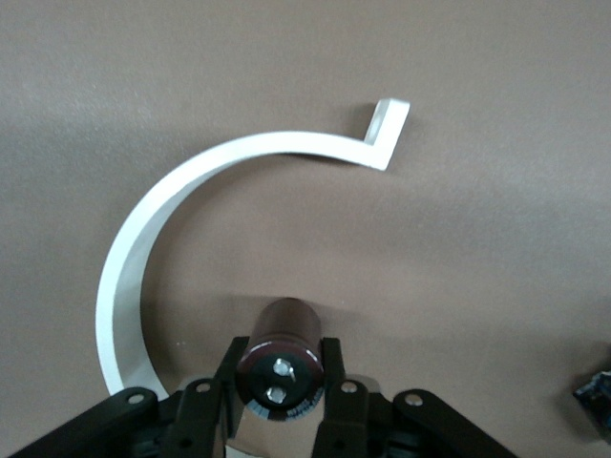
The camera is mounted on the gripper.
If the gripper were directly over the capacitor but should be over the white curved plastic bracket, which way should it shift to correct the error, right or left?
A: right B: left
-> B
Which way would a fan aimed from the capacitor at the white curved plastic bracket push the air, left or right as seen by the camera?
A: left B: right
-> A
